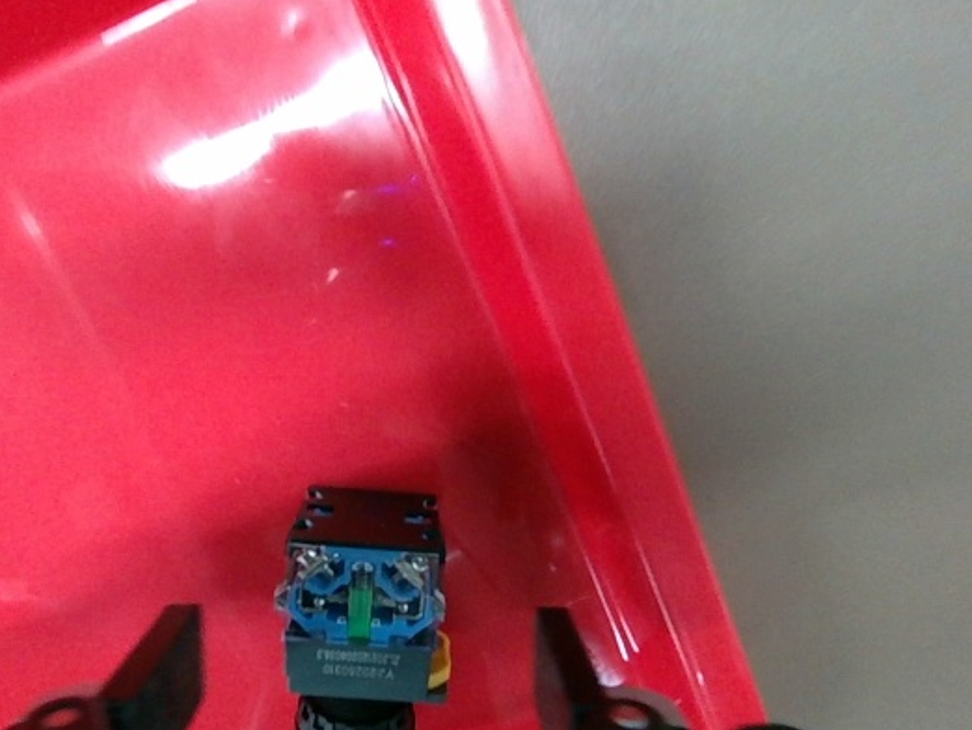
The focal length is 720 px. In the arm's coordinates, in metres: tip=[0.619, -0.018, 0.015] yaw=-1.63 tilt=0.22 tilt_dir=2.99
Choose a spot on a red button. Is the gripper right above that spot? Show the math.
Red button: at (365, 608)
Spot straight below the gripper: (368, 634)
Error right in the image ≈ -0.001 m
Error up in the image ≈ 0.010 m
Image right, in the arm's axes = (cos(yaw), sin(yaw)) = (cos(-1.63), sin(-1.63)) = (-0.059, -0.998)
Image up, in the arm's axes = (-sin(yaw), cos(yaw)) = (0.998, -0.059)
Move = error right * image right + error up * image up = -0.001 * (-0.059, -0.998) + 0.010 * (0.998, -0.059) = (0.010, 0.000) m
Goal = tip + move = (0.619, -0.018) + (0.010, 0.000) = (0.629, -0.018) m
Distance to move = sqrt(0.010^2 + 0.000^2) = 0.010 m
Lined up (within 0.02 m)? 0.010 < 0.02, so yes
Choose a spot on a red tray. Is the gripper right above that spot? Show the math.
Red tray: at (92, 280)
Spot straight below the gripper: (368, 634)
Error right in the image ≈ -0.063 m
Error up in the image ≈ 0.078 m
Image right, in the arm's axes = (cos(yaw), sin(yaw)) = (cos(-1.63), sin(-1.63)) = (-0.059, -0.998)
Image up, in the arm's axes = (-sin(yaw), cos(yaw)) = (0.998, -0.059)
Move = error right * image right + error up * image up = -0.063 * (-0.059, -0.998) + 0.078 * (0.998, -0.059) = (0.082, 0.058) m
Goal = tip + move = (0.619, -0.018) + (0.082, 0.058) = (0.701, 0.040) m
Distance to move = sqrt(0.082^2 + 0.058^2) = 0.100 m
Lined up (within 0.02 m)? 0.100 >= 0.02, so no
